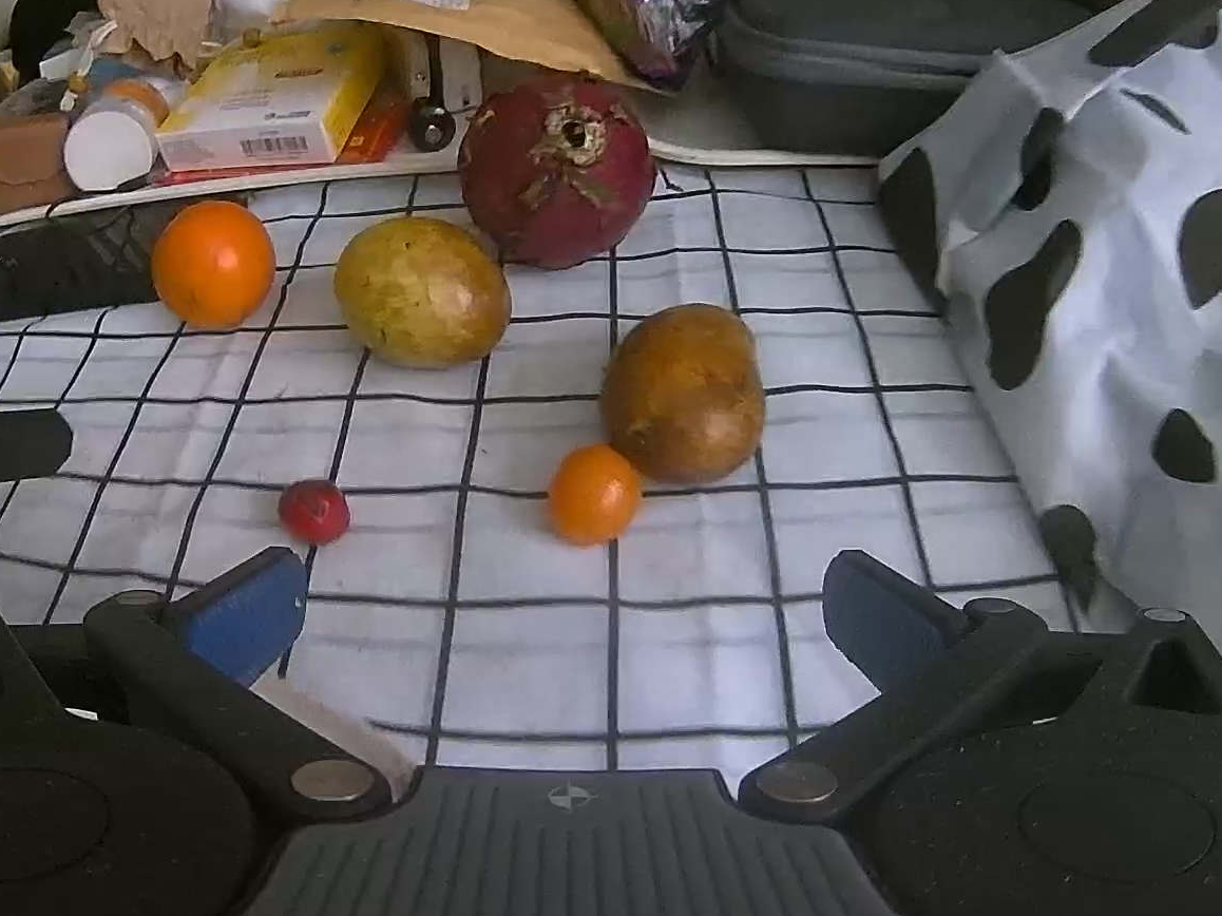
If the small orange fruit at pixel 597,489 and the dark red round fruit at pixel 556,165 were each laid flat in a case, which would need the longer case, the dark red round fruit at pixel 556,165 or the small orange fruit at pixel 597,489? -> the dark red round fruit
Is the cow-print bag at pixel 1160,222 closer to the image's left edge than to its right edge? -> no
